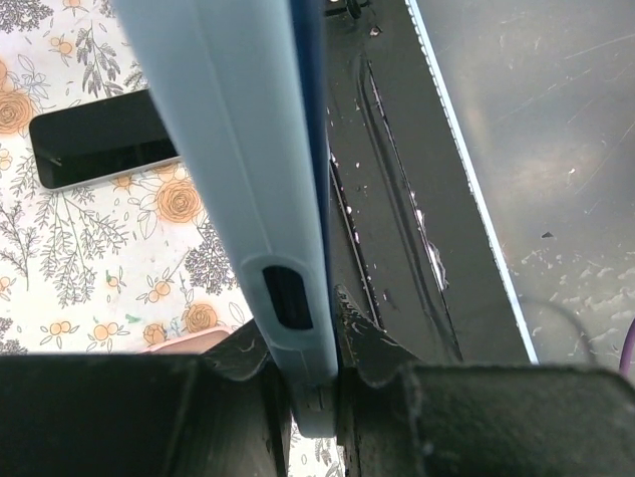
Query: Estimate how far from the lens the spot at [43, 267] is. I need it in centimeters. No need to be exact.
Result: 33 cm or so.
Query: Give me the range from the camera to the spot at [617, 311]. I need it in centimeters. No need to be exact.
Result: Close to 36 cm.
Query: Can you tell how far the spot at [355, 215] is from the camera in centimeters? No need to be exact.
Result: Roughly 36 cm.
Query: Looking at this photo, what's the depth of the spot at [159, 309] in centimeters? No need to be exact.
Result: I'd estimate 33 cm.
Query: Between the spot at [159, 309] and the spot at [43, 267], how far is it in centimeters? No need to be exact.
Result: Estimated: 10 cm.
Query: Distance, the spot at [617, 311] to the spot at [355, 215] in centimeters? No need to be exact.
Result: Looks like 26 cm.
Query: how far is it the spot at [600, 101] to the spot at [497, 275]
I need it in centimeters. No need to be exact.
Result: Straight line: 22 cm.
